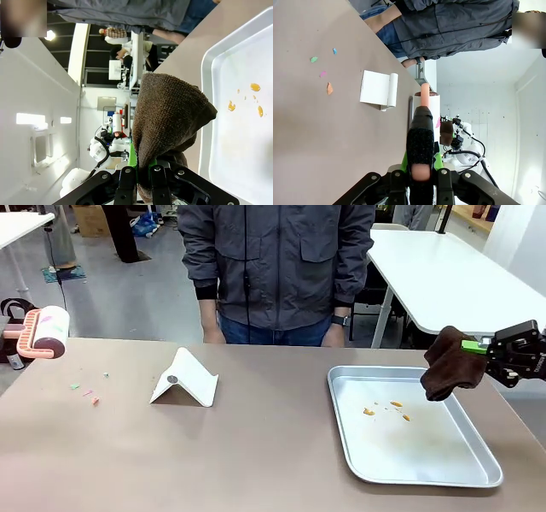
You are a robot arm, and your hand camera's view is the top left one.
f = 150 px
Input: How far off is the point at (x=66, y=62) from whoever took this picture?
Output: I'd estimate 5191 millimetres.
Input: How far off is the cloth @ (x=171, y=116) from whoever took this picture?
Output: I'd estimate 109 millimetres.
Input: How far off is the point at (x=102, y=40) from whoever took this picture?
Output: I'd estimate 5840 millimetres.
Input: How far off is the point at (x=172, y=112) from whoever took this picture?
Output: I'd estimate 109 millimetres.
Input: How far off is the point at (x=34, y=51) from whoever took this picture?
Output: I'd estimate 2203 millimetres.
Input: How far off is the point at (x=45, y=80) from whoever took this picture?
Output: I'd estimate 2833 millimetres.
